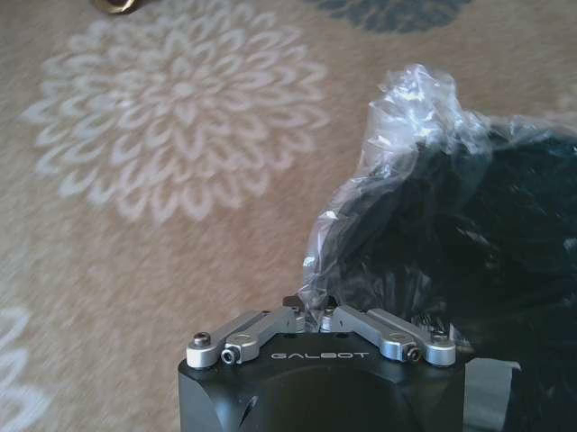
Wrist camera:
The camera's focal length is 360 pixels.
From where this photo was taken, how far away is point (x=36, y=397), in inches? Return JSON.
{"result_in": 14.7}
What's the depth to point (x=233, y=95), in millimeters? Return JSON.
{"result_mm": 546}
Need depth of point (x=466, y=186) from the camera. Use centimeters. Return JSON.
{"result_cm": 20.4}
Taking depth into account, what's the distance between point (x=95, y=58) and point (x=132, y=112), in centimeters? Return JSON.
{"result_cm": 13.0}
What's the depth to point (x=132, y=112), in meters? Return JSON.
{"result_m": 0.523}
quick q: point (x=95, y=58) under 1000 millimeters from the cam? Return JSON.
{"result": true}
